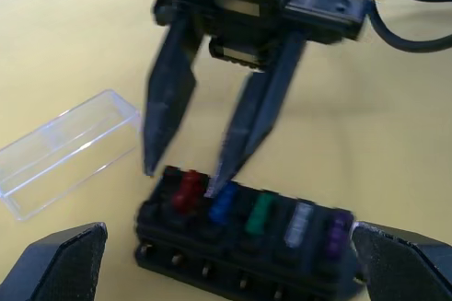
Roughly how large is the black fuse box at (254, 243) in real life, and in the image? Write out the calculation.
Real span ≈ 9.9 cm
Edge pixels: (141, 204), (354, 278)
Span in the image = sqrt((354 - 141)^2 + (278 - 204)^2) = 225 px
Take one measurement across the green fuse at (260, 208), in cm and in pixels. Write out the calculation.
Real span ≈ 2.0 cm
Edge pixels: (253, 234), (265, 192)
Span in the image = sqrt((265 - 253)^2 + (234 - 192)^2) = 44 px
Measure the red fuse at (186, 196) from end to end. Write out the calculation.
Real span ≈ 2.0 cm
Edge pixels: (179, 211), (198, 174)
Span in the image = sqrt((198 - 179)^2 + (211 - 174)^2) = 42 px
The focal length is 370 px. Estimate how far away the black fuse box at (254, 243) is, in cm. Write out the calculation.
Depth = focal length * real span / span in the image = 370 * 9.9 / 225 = 16.3 cm
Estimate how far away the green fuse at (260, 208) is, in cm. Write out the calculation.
Depth = focal length * real span / span in the image = 370 * 2.0 / 44 = 16.8 cm
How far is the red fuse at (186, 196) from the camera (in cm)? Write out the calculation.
Depth = focal length * real span / span in the image = 370 * 2.0 / 42 = 17.6 cm
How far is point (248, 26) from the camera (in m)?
0.16
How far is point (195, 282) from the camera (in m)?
0.17
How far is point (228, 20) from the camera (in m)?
0.16
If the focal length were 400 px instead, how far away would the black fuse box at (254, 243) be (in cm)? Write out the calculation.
Depth = focal length * real span / span in the image = 400 * 9.9 / 225 = 17.6 cm
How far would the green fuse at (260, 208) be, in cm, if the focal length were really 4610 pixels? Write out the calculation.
Depth = focal length * real span / span in the image = 4610 * 2.0 / 44 = 209.5 cm
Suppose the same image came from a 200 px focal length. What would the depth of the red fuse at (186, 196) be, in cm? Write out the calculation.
Depth = focal length * real span / span in the image = 200 * 2.0 / 42 = 9.5 cm
